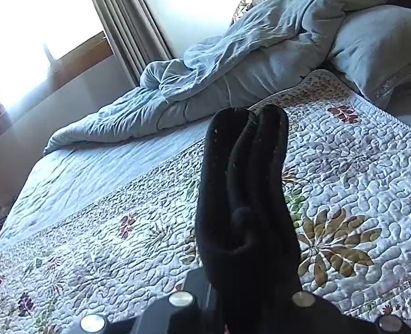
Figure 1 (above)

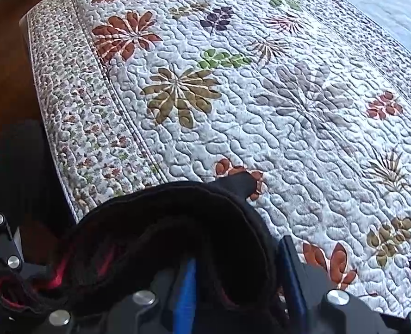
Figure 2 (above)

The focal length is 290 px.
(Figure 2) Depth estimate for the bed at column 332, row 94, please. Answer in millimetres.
~466 millimeters.
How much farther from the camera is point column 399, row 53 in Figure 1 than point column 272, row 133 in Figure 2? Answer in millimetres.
93 millimeters.
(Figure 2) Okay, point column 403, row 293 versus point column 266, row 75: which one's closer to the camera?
Point column 403, row 293.
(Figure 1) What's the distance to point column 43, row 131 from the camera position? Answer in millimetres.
~2160 millimeters.
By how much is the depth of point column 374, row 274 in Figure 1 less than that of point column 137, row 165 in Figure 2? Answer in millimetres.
127 millimeters.
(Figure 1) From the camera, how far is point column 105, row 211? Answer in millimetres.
~826 millimeters.
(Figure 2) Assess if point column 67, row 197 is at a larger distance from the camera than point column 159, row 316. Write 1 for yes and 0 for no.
1
